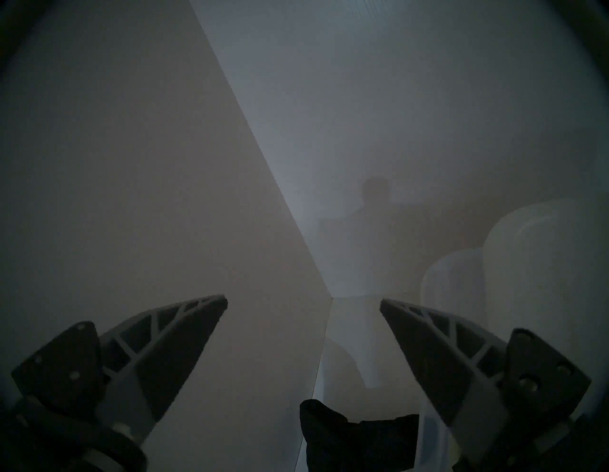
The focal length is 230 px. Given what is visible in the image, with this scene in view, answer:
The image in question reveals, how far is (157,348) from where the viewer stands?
0.209ft

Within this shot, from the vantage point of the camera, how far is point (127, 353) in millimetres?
58

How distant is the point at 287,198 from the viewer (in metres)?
0.37

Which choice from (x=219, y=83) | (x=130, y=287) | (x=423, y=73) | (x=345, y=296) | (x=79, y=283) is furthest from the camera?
(x=345, y=296)

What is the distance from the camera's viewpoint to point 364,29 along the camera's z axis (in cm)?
21.2

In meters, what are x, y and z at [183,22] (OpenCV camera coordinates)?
(-0.135, -0.240, 0.208)

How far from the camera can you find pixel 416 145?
278mm

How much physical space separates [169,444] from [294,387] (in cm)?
20.2

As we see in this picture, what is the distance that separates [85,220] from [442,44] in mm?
354

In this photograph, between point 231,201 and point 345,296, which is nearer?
point 231,201

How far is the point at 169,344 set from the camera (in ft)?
0.23

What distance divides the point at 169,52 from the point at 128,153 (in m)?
0.13

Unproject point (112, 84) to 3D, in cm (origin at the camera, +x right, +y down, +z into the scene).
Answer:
(-14.6, -11.5, 14.2)

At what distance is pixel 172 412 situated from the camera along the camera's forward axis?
152 mm

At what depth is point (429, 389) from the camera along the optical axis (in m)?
0.07

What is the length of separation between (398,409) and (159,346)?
0.36m

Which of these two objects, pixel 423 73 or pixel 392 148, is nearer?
pixel 423 73

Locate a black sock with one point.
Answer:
(355, 434)
